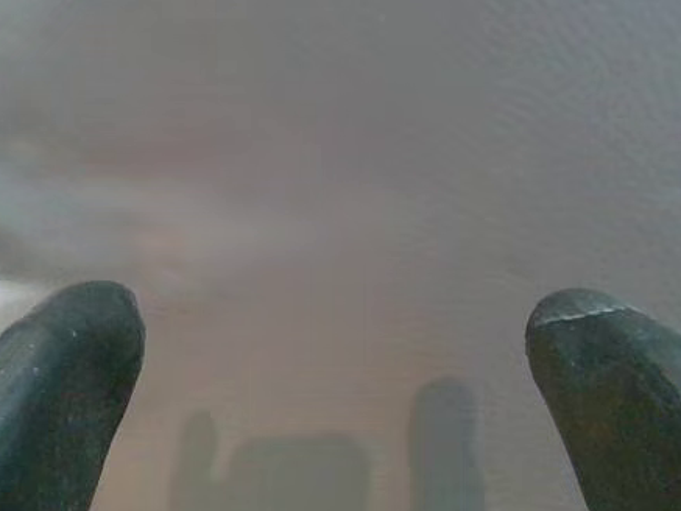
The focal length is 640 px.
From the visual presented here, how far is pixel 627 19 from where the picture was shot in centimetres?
13.0

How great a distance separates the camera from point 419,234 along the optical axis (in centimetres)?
16.9

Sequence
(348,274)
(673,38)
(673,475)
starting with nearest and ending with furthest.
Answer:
(673,475) < (673,38) < (348,274)

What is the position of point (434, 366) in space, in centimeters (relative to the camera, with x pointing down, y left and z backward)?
(3.0, -2.5, -17.6)

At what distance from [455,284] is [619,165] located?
0.049m

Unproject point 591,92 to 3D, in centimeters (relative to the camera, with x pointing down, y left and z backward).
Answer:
(-3.5, -5.3, -13.7)

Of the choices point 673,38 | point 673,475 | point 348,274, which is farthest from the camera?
point 348,274

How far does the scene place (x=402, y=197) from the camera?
0.170m

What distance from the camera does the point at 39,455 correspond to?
64 millimetres

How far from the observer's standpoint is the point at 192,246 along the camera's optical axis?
0.221 metres

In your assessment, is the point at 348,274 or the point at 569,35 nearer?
the point at 569,35

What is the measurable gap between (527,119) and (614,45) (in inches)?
0.90

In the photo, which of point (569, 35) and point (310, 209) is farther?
point (310, 209)

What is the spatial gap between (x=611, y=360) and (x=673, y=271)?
0.214 ft

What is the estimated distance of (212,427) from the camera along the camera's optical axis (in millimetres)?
234

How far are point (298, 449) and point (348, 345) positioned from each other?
0.047 meters

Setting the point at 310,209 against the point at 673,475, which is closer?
the point at 673,475

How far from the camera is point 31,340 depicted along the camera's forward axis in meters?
0.071

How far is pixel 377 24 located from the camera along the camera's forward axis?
6.46 inches

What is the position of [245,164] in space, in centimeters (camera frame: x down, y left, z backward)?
(-2.9, 3.0, -19.7)

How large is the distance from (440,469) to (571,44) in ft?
0.382

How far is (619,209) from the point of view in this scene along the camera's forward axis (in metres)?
0.140

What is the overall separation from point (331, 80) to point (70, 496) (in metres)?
0.132
